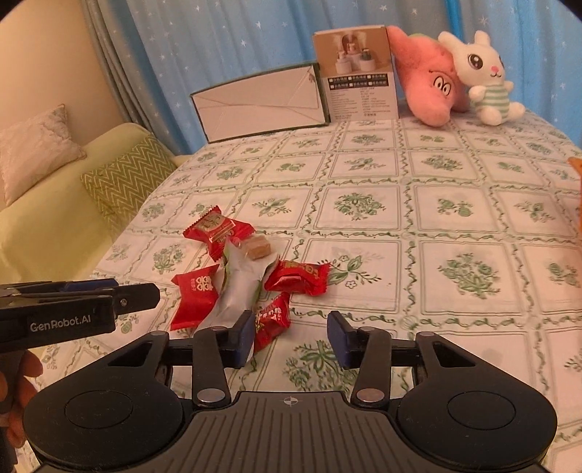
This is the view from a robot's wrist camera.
The camera sees the tan candy cube at column 256, row 249 at a depth of 242 millimetres.
The range from the camera to the silver-backed wrapper at column 239, row 288 is 198 millimetres.
The camera sees the surface at column 165, row 250 at a depth of 301 millimetres.
The Euclidean distance from the small red packet at column 272, row 316 to the silver-backed wrapper at column 239, row 288 measures 36 millimetres.
